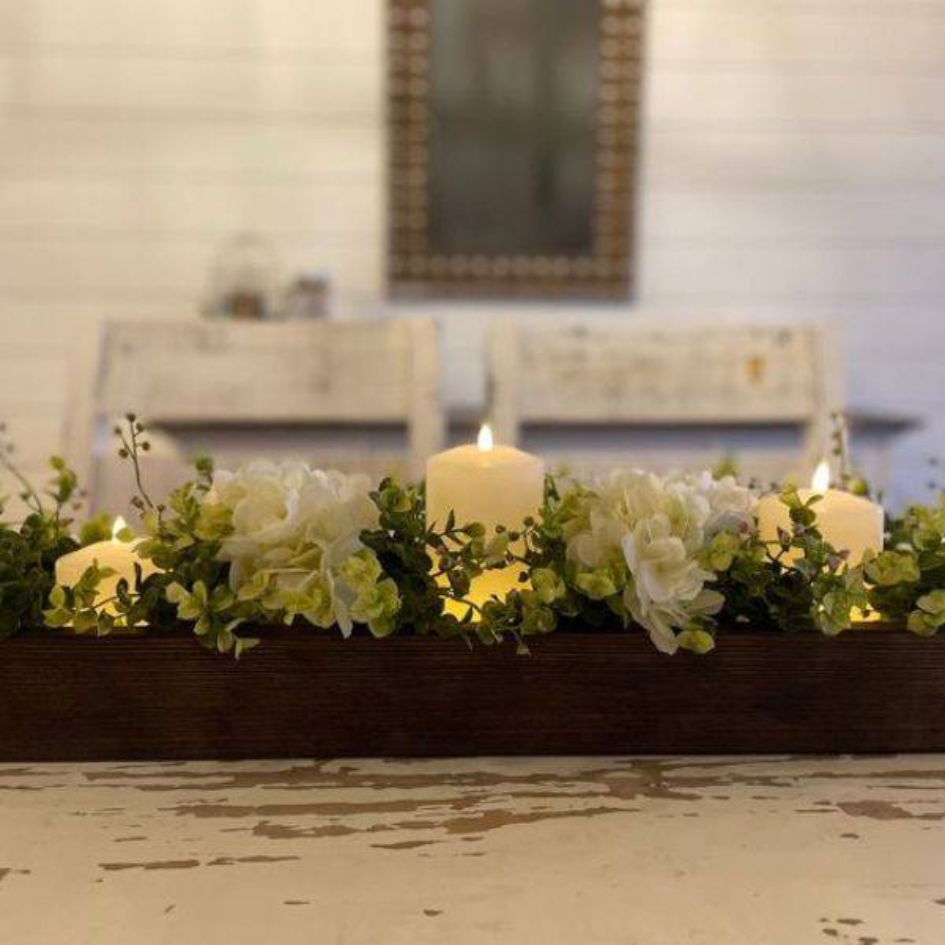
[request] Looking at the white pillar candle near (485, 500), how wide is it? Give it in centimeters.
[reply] 7.7
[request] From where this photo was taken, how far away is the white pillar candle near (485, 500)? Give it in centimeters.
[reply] 100.1
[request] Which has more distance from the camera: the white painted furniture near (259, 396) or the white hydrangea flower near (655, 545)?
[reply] white painted furniture
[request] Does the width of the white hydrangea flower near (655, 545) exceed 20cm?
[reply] No.
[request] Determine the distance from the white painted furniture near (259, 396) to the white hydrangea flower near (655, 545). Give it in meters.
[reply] 0.870
